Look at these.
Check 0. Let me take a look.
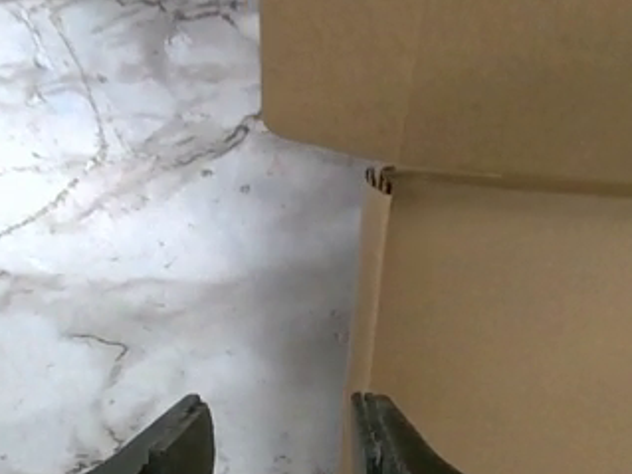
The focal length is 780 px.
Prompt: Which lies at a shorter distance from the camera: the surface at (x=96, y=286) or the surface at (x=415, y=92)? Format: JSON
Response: {"answer": "surface at (x=415, y=92)"}

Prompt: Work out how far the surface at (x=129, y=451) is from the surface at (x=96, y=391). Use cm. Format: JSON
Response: {"answer_cm": 10.4}

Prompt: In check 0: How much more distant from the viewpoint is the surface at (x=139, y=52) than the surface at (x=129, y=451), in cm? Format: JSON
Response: {"answer_cm": 9.6}

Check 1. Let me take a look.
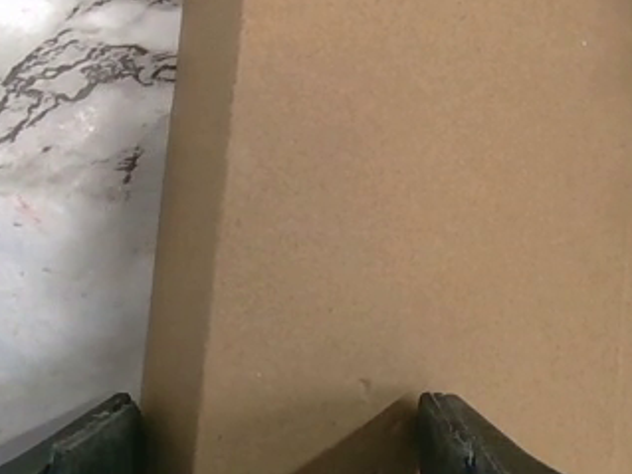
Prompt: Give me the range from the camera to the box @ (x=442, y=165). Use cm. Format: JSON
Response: {"answer_cm": 15.3}

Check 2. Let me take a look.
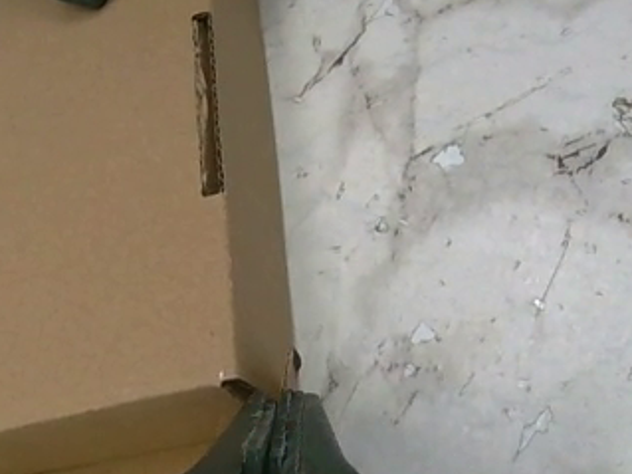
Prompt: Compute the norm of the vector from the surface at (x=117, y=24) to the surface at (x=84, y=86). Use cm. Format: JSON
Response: {"answer_cm": 1.8}

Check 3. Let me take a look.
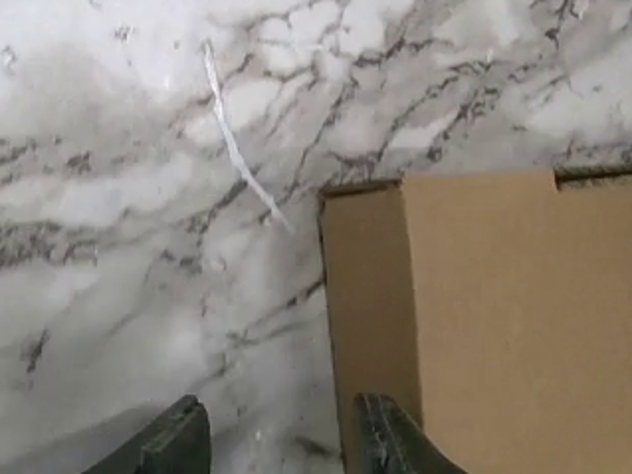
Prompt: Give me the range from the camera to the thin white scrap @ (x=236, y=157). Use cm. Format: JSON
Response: {"answer_cm": 16.5}

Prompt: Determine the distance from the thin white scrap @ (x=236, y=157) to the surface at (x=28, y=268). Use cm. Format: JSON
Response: {"answer_cm": 4.8}

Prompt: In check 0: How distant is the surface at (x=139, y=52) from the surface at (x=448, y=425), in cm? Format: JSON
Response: {"answer_cm": 12.7}

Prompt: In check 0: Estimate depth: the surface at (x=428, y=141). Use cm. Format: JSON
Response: {"answer_cm": 15.2}

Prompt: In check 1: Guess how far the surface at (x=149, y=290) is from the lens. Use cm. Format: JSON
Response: {"answer_cm": 15.5}

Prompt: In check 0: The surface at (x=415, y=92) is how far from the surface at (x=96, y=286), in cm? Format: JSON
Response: {"answer_cm": 10.4}

